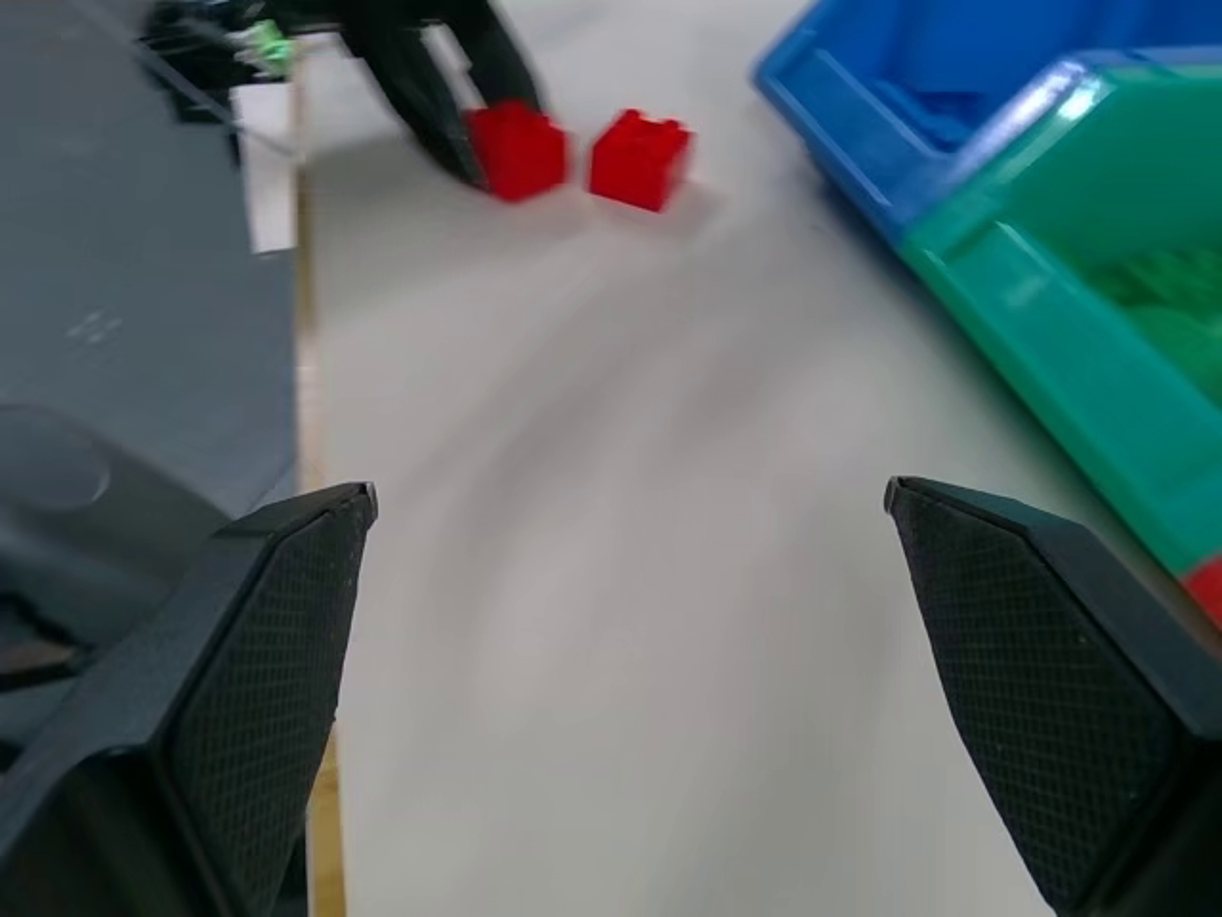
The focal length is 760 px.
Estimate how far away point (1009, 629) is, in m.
0.075
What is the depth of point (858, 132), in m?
0.257
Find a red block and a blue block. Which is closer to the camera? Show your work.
Red block: at (638, 161), depth: about 27.2 cm
Blue block: at (919, 132), depth: about 24.5 cm
Depths: 24.5 < 27.2
Closer: blue block
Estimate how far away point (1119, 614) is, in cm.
6.5
